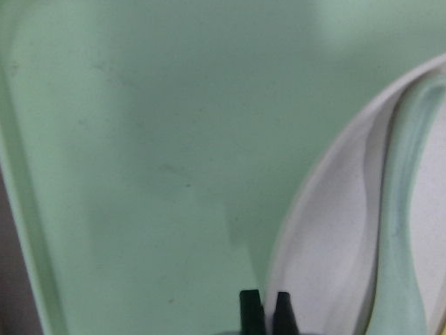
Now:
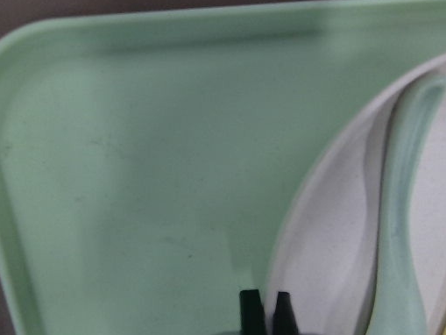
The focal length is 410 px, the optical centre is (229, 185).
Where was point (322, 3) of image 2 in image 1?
out of view
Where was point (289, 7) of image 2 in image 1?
out of view
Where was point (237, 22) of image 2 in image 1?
out of view
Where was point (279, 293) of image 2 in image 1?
on the gripper
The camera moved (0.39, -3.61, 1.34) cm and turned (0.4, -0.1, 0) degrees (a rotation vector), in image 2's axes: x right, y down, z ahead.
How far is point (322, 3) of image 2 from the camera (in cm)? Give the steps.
Same point in image 1: out of view, so can't triangulate
Depth ~ 18.3 cm
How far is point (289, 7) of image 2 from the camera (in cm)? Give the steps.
Same point in image 1: out of view, so can't triangulate
Depth ~ 18.0 cm
